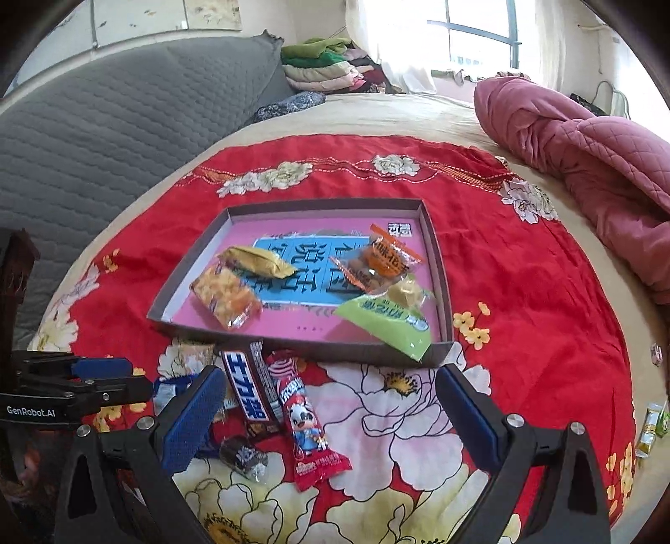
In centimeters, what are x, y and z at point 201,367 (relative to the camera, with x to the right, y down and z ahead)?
(-11.4, 6.5, 19.7)

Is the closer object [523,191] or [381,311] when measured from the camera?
[381,311]

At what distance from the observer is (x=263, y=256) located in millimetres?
273

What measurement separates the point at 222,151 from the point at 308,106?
743 mm

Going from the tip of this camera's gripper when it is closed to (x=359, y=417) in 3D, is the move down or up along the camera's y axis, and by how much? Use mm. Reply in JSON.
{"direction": "down", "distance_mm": 58}

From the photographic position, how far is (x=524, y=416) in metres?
0.144

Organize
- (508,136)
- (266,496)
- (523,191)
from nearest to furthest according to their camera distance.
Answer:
(266,496) < (523,191) < (508,136)

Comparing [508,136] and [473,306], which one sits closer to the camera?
[473,306]

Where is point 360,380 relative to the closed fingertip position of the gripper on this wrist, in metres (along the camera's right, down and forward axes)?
(0.022, 0.035, 0.070)

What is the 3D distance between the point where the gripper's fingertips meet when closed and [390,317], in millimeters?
78

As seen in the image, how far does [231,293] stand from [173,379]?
10.0cm

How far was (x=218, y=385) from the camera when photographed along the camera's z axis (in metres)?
0.102

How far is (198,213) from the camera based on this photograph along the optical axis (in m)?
0.417

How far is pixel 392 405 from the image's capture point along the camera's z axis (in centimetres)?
18.0

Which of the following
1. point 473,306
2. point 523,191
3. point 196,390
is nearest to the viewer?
point 196,390

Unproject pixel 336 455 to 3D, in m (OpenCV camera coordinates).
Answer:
(0.003, 0.105, 0.142)

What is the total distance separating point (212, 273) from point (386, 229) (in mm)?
223

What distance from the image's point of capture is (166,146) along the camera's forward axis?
0.649 meters

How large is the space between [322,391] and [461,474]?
12.8cm

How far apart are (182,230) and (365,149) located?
0.419 meters

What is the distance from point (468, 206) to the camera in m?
0.333

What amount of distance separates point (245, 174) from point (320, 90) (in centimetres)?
144.7

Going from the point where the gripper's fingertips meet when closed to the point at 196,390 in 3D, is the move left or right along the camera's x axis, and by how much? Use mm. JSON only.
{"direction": "left", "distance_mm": 54}

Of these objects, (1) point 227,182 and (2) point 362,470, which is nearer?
(2) point 362,470

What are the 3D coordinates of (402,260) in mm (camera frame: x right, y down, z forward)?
(73, -34, 258)

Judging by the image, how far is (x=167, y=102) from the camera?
59.1 centimetres

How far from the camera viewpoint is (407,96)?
46.90 inches
